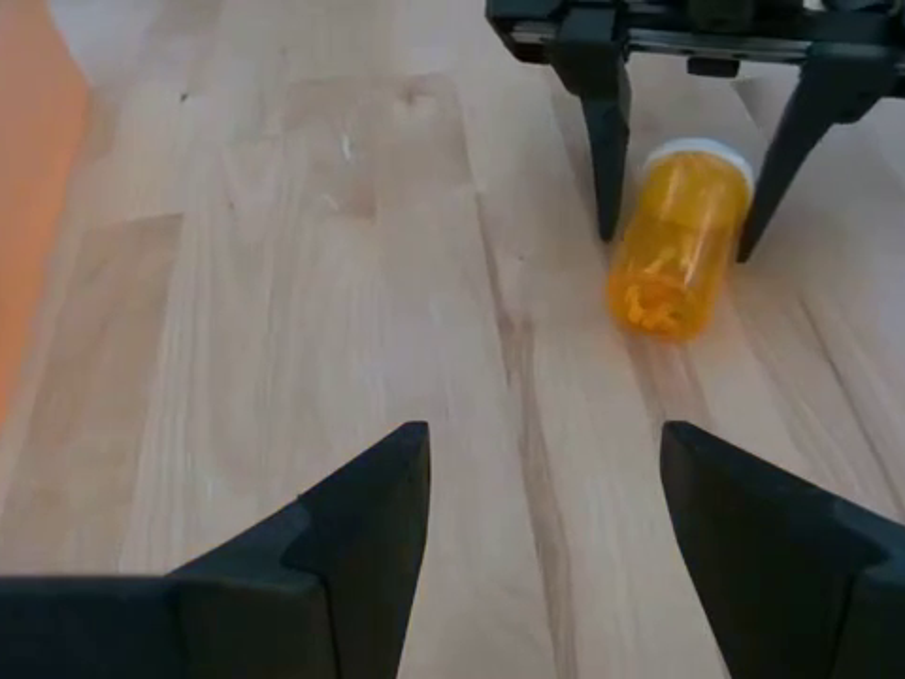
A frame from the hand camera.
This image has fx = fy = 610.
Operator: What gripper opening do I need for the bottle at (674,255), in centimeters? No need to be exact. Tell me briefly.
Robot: About 4cm across.
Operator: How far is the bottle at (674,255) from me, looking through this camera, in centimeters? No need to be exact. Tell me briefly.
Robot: Roughly 21cm.
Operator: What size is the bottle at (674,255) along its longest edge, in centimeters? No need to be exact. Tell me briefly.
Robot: Roughly 8cm at its longest.
